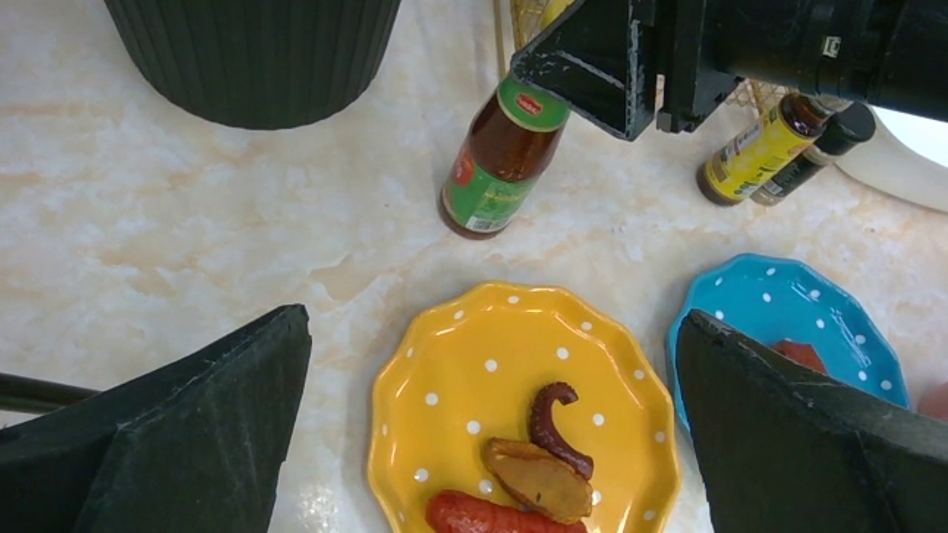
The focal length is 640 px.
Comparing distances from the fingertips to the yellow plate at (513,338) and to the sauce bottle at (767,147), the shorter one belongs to the yellow plate.
